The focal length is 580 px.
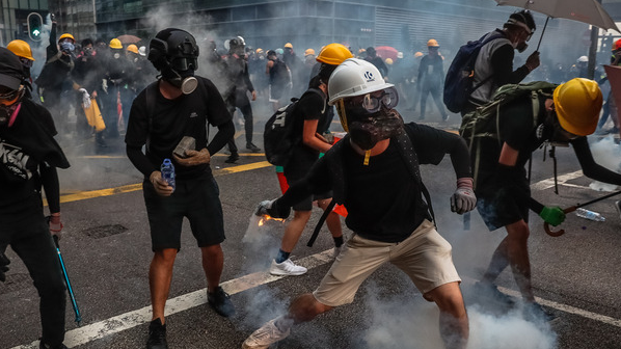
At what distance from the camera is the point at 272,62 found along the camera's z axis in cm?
1482

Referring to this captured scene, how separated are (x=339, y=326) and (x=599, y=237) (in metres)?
3.45

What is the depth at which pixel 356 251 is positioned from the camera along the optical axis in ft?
9.82

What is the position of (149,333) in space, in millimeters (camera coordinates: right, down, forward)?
(-1024, 1010, 3559)

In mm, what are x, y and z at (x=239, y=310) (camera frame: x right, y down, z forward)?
(-505, 961, 4019)

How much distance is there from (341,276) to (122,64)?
1096 centimetres

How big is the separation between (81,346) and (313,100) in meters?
2.36

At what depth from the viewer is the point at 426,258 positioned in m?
2.97

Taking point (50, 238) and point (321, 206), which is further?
point (321, 206)

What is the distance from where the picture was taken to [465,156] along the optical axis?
10.4ft

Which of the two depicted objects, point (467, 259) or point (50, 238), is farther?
point (467, 259)

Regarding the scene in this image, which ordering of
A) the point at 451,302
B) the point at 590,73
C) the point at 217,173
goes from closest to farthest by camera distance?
the point at 451,302 → the point at 217,173 → the point at 590,73

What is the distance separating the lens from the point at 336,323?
3.80 meters

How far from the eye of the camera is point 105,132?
11.9 metres

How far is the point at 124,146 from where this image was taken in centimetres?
1142

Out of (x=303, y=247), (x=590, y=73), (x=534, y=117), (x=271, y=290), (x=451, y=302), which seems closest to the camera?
(x=451, y=302)

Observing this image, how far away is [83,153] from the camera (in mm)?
10813

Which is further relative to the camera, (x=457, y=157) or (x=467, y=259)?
(x=467, y=259)

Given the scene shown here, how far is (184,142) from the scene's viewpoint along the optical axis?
137 inches

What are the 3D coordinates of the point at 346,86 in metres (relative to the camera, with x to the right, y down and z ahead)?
(0.17, -0.42, 2.85)

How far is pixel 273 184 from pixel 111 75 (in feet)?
20.4

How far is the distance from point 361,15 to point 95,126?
27.6 meters

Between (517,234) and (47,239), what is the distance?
288cm
